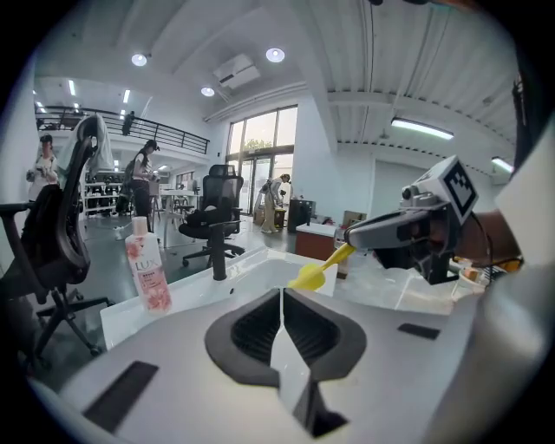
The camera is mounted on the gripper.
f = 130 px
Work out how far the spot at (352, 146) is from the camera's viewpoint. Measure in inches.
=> around 119.0 in
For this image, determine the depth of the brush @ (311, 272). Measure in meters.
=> around 0.167 m
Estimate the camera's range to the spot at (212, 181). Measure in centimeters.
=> around 143.9 cm
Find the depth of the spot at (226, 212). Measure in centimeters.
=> around 134.3 cm
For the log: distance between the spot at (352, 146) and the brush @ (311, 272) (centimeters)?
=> around 408.2 cm
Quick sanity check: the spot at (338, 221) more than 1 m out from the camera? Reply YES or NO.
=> YES
